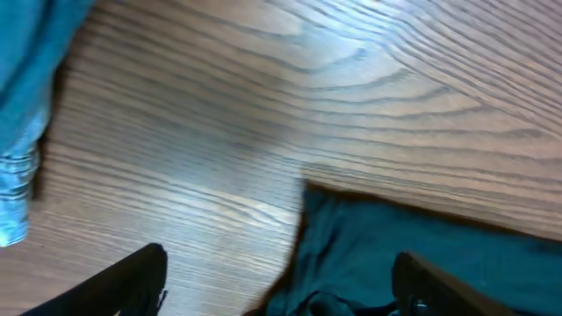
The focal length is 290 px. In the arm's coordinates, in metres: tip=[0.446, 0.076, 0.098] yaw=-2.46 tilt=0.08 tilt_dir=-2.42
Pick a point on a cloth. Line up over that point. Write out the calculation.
Cloth: at (39, 22)
Going straight down, the gripper lands at: (269, 141)
Offset right in the picture ≈ -0.088 m
Offset up in the picture ≈ 0.071 m
Picture right, in the arm's axes = (cos(yaw), sin(yaw)) = (cos(-2.46), sin(-2.46)) = (-0.777, -0.630)
Picture up, in the arm's axes = (-sin(yaw), cos(yaw)) = (0.630, -0.777)
Move = offset right * picture right + offset up * picture up = -0.088 * (-0.777, -0.630) + 0.071 * (0.630, -0.777) = (0.113, 0.000) m
Target = tip + move = (0.446, 0.076) + (0.113, 0.000) = (0.559, 0.076) m
Length of the move = sqrt(0.113^2 + 0.000^2) = 0.113 m
Lined up to begin with (within 0.02 m)? 0.113 >= 0.02, so no
